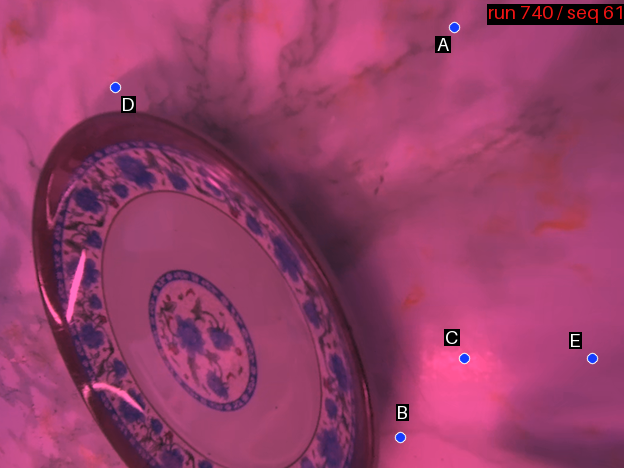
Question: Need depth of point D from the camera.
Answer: 5.4 in.

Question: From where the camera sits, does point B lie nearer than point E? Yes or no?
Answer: No.

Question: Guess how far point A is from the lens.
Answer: 3.3 in.

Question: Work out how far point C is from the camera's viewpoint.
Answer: 3.8 in.

